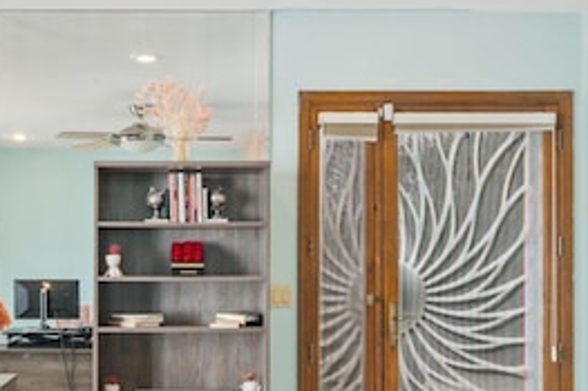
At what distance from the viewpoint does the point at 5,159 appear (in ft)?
13.8

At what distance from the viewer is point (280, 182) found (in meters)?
4.29

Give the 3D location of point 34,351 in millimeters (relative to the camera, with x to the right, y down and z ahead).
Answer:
(-1313, 790, 4112)

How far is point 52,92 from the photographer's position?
432 cm

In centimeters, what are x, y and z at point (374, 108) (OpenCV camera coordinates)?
(38, -42, 439)

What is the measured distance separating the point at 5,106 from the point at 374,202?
1.94m

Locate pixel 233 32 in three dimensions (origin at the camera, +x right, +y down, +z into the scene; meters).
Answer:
(-0.31, -0.80, 4.32)

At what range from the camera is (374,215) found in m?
4.35

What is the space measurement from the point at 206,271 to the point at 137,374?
2.06 feet

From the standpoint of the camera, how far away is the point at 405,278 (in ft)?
14.3

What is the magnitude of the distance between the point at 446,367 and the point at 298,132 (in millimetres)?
1392

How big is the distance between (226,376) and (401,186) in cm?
129

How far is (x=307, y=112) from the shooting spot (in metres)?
4.34

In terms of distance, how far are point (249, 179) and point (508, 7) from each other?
1.50 meters

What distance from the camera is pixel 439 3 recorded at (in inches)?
170

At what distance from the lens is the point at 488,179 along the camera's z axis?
14.7ft

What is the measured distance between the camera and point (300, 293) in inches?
166

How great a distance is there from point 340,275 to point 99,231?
1.23 m
